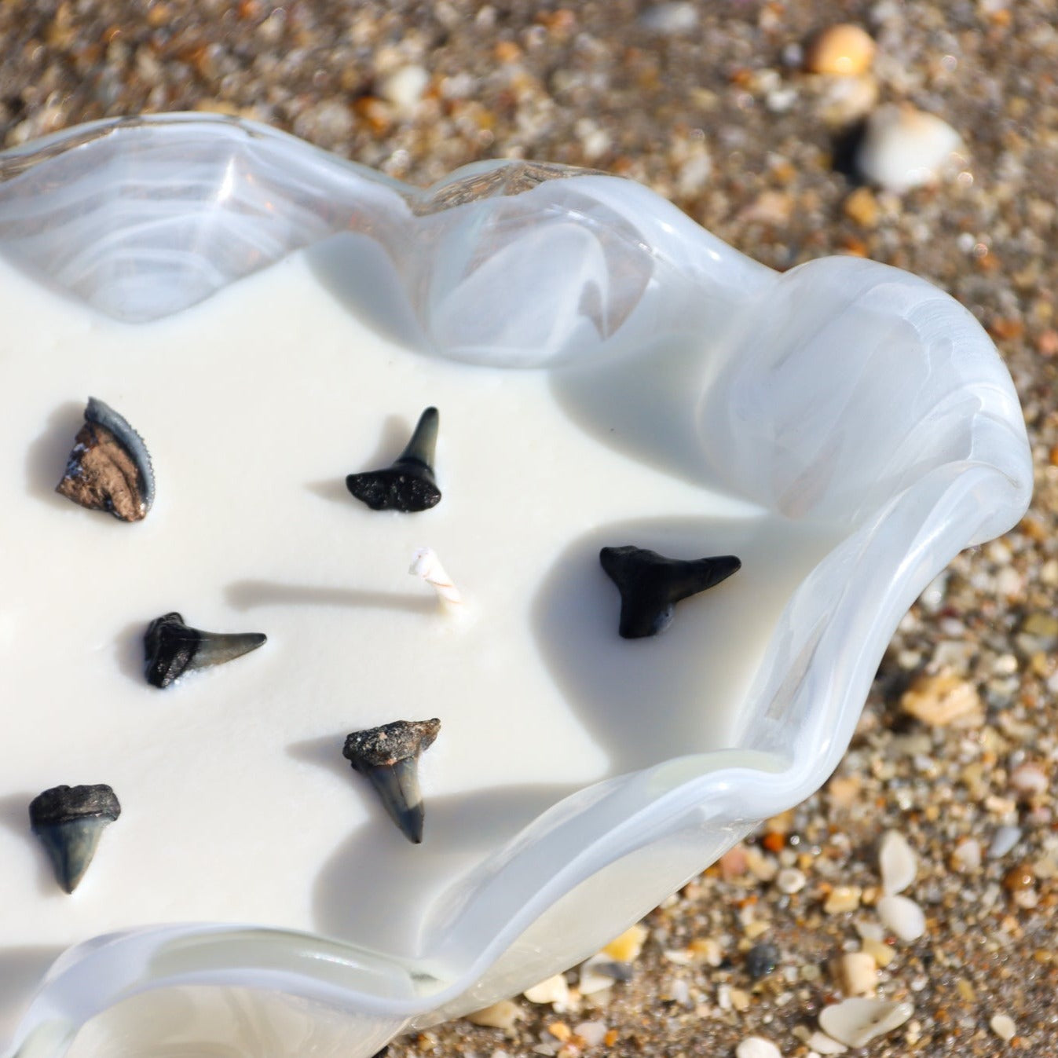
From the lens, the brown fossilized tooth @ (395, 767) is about 22.3 centimetres away.
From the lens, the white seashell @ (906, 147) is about 33.9 centimetres away.
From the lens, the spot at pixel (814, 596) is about 22.7 centimetres away.
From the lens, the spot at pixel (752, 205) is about 33.9 centimetres away.
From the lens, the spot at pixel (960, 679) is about 29.8 centimetres away.
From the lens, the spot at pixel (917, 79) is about 35.1 centimetres away.
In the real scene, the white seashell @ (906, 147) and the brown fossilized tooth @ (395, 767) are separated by 16.3 centimetres, point to point.
